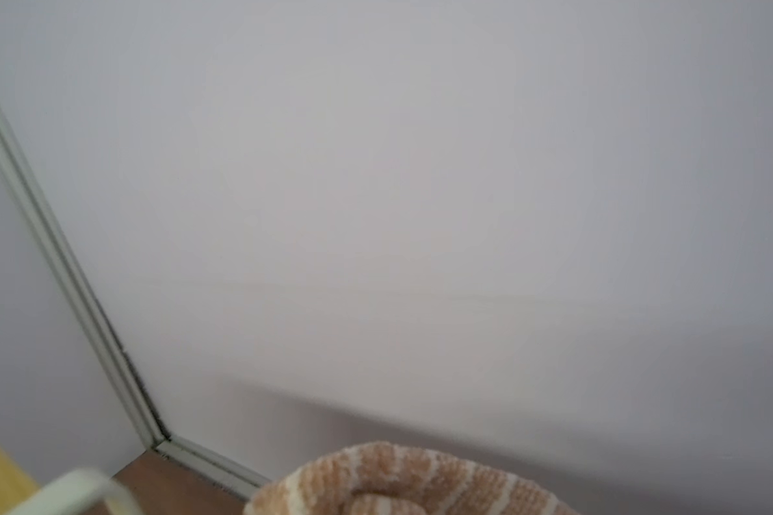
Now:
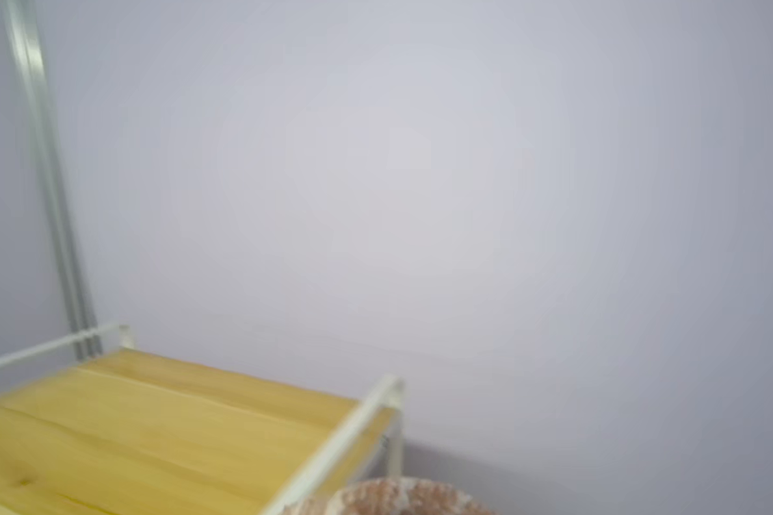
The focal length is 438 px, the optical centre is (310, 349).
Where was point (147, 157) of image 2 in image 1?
[65, 56]
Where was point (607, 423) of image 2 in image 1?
out of view
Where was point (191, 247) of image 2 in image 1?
[149, 180]
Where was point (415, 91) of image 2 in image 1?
out of view
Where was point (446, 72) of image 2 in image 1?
out of view
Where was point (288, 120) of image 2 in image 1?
out of view
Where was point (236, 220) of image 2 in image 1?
[182, 112]
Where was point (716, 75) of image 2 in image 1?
out of view
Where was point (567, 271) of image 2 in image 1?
out of view
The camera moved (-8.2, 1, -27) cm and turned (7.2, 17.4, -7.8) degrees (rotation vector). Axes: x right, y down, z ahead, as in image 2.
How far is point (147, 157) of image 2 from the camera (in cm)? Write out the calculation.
In image 1: (65, 56)
Lens distortion: small, but non-square pixels can throw off triangulation
Depth by eye ≈ 63.5 cm
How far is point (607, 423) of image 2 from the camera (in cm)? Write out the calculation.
In image 1: out of view, so can't triangulate
Depth by eye ≈ 46.3 cm
